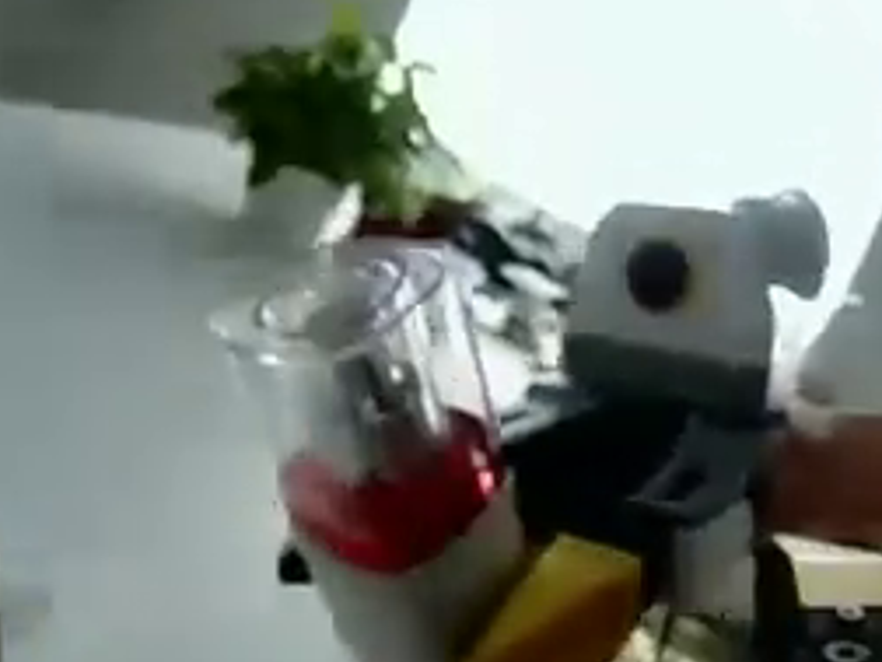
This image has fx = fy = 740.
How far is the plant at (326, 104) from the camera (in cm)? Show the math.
Real size ~ 30.2 cm
Edge pixels: (232, 82), (430, 130)
Size in the image = sqrt((430 - 232)**2 + (130 - 82)**2) = 204 px
Distance from the camera = focal length * real size / size in the image = 740 * 30.2 / 204 = 109.5 cm
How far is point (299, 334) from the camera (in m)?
0.132
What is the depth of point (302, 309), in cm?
13.7
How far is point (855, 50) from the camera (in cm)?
189.7
